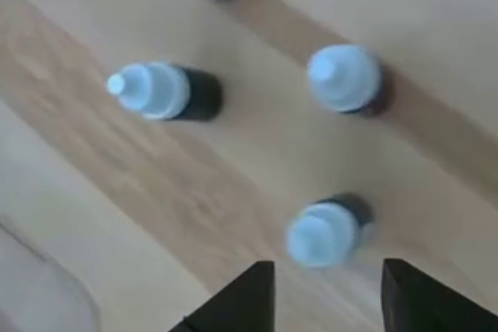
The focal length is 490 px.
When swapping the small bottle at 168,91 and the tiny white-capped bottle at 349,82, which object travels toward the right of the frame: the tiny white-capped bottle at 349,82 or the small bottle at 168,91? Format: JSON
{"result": "the small bottle"}
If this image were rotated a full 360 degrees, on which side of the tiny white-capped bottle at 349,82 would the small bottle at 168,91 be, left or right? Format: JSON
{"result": "left"}
